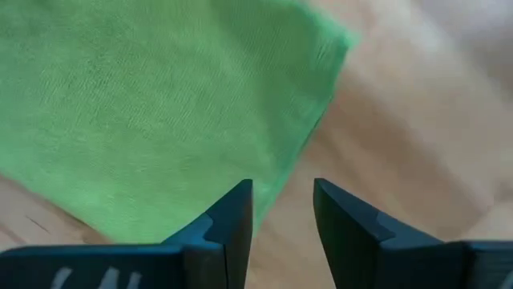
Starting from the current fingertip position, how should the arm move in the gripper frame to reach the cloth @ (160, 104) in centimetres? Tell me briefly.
I'd say 8.1 cm left, 1.8 cm up and 8.5 cm forward.

